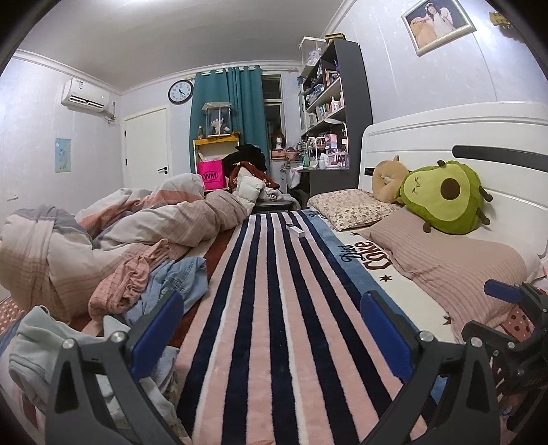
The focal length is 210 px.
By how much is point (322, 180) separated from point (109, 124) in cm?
327.9

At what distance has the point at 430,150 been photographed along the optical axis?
76.0cm

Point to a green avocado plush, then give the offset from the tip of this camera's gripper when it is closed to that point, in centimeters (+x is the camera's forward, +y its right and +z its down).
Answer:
(441, 195), offset (43.8, 61.2, -16.1)

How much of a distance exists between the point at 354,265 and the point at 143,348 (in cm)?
65.3

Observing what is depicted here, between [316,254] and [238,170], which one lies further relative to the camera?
[238,170]

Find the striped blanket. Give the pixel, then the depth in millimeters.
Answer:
(274, 274), 635 millimeters

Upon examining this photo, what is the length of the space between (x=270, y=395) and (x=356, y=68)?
2051mm

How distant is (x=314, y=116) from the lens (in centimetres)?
224.4

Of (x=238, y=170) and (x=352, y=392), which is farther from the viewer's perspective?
(x=238, y=170)

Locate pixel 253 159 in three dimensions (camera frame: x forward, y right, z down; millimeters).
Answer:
(2152, -198, -761)

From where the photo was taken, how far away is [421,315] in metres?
0.35

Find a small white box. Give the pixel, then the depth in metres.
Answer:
[296, 231], 0.974 metres

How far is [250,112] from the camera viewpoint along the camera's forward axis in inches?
105.50

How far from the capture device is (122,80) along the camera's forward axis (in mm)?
1994

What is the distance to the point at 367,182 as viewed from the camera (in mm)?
1412

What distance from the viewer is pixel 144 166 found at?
2812 millimetres

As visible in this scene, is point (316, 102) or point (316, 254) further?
point (316, 102)

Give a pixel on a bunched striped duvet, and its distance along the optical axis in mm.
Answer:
(102,225), 562 mm

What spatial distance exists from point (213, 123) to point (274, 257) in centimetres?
255.6

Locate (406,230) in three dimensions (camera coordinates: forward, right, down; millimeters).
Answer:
(640, 478, 1)

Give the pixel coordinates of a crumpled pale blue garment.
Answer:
(37, 342)

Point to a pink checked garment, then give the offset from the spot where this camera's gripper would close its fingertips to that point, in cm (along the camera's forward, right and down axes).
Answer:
(126, 280), offset (25.1, -32.9, 7.9)

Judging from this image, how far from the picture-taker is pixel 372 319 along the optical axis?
9.3 cm
